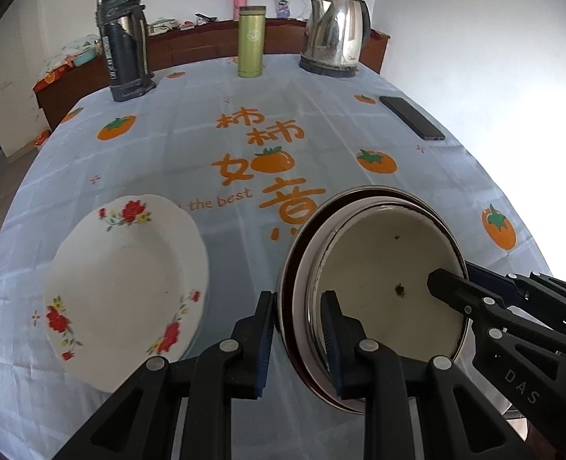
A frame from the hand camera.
Input: At what distance from the camera does the spot at pixel (291,137) appear?
Output: 13.5 inches
Input: What's the depth to the spot at pixel (243,365)?
Output: 2.7 inches
Input: Camera distance of the spot at pixel (142,52)?
Output: 15.0 inches
Input: Judging by depth only, is the spot at pixel (138,325) nearer to the viewer than the spot at pixel (424,295)? True or false?
Output: false
Input: What distance separates the spot at pixel (207,94) from the camera?
Output: 17.1 inches
Input: How far are the spot at pixel (207,94) and the spot at pixel (424,295) from each other?
Output: 19.9 inches
